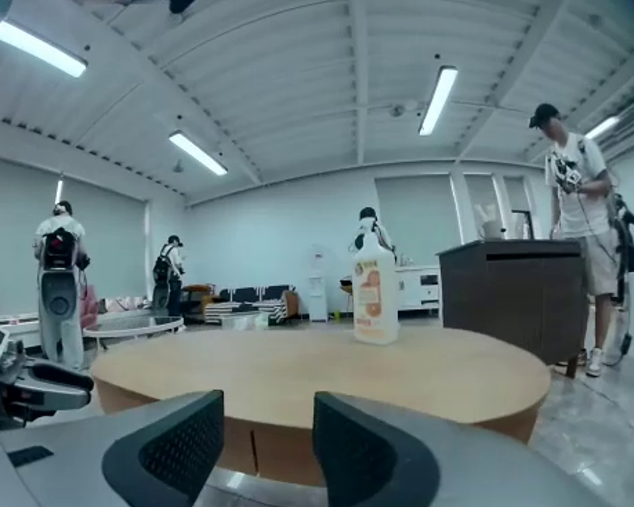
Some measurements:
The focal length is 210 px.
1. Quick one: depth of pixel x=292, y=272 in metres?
3.78 m.
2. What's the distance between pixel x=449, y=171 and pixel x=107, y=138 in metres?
5.65 m.
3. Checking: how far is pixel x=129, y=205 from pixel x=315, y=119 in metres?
3.44 m.
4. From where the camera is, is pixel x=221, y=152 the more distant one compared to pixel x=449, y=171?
No.
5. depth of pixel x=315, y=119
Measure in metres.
2.78 m.
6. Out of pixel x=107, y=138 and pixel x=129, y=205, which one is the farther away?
Pixel x=129, y=205.
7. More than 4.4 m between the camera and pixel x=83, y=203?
No.
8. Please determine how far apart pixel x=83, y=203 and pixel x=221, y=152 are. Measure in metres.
2.36 m.
